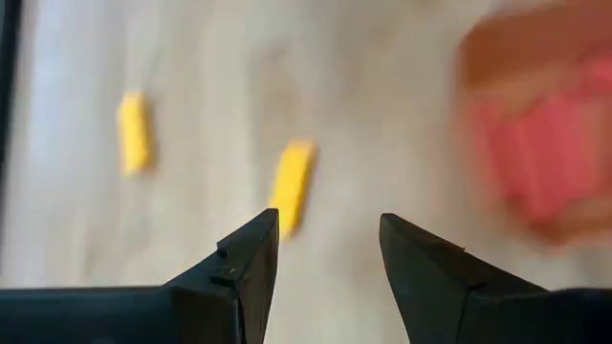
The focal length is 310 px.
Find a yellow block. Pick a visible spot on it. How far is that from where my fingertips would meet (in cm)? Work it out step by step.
Where the fingertips would meet: pixel (337, 229), depth ≈ 11.0 cm
Yellow block: pixel (132, 110), depth ≈ 31.3 cm
Ahead = object depth − fingertip depth = 31.3 − 11.0 = 20.3 cm
Right of the fingertips ≈ -19.0 cm
Down from the fingertips ≈ -8.5 cm
Straight-line distance = √(ahead² + right² + down²) = √(20.3² + (-19.0)² + (-8.5)²) = 29.1 cm
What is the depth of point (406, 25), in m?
0.279
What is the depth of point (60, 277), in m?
0.308
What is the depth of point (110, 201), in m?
0.312
